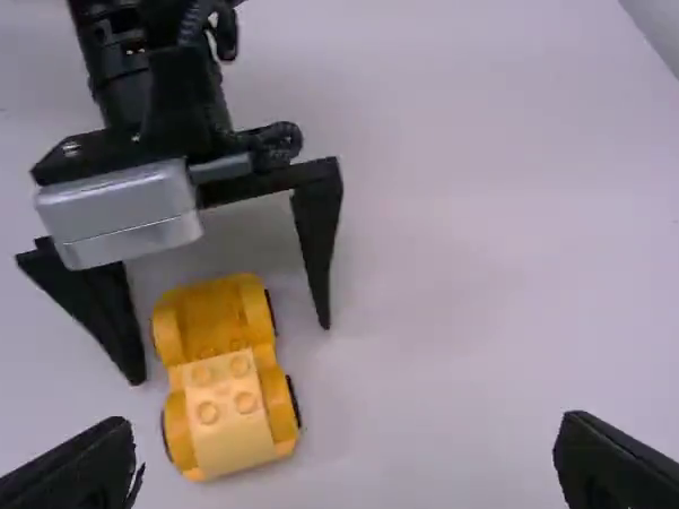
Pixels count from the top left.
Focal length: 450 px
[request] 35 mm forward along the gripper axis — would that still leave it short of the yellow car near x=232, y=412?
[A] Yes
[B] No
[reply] A
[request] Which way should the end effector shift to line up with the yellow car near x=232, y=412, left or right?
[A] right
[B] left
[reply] B
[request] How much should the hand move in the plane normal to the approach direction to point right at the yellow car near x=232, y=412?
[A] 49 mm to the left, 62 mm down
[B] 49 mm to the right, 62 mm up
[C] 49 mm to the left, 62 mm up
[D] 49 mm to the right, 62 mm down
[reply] A
